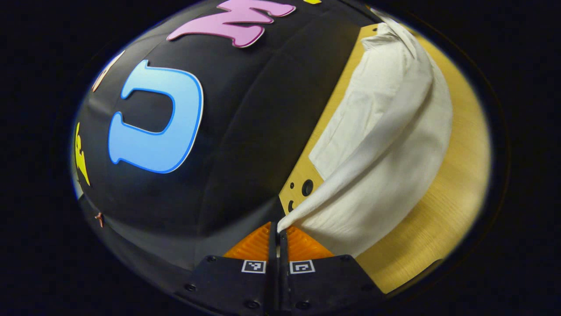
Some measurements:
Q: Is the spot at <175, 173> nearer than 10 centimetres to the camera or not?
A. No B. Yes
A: A.
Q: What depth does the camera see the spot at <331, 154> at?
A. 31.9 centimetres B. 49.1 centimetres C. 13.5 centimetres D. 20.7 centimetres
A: A.
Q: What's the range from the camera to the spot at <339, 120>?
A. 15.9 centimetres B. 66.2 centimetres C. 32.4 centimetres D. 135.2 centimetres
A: C.
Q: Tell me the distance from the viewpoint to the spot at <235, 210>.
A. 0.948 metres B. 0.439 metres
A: B.
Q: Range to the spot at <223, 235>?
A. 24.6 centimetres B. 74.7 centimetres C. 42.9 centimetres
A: C.
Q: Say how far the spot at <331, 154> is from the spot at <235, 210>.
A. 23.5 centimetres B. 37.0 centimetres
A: B.
